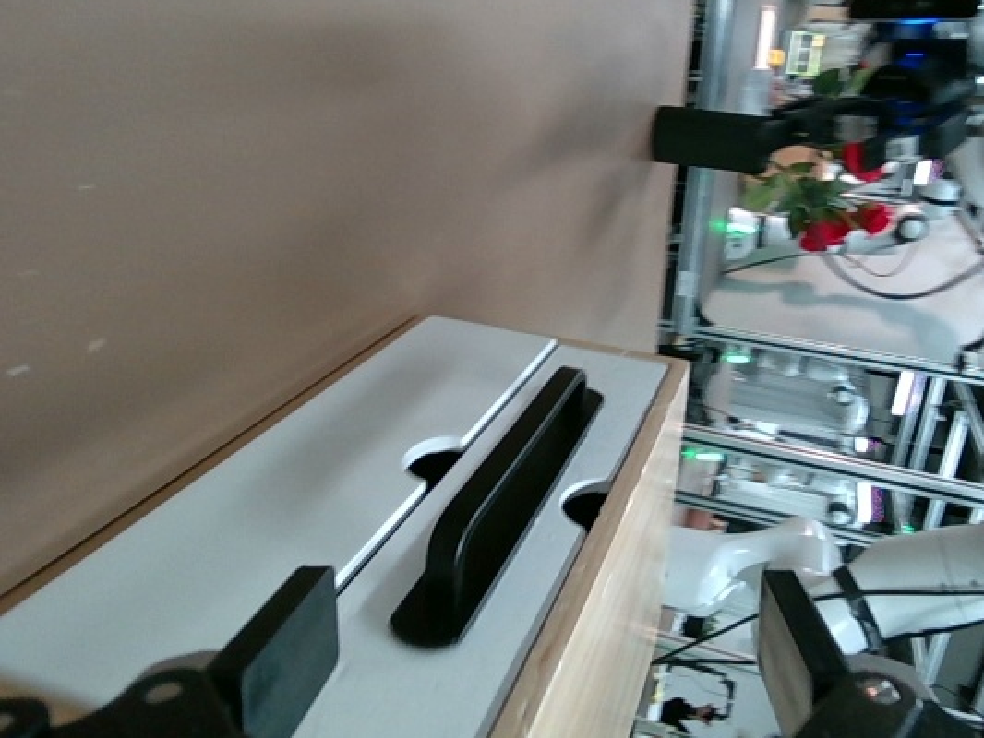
**How far left/right must the TCP travel to sit in line with the handle in inches?**
1.3 inches to the left, more or less.

**Estimate the camera's range to the handle. In inches, please.**
Close to 12.2 inches.

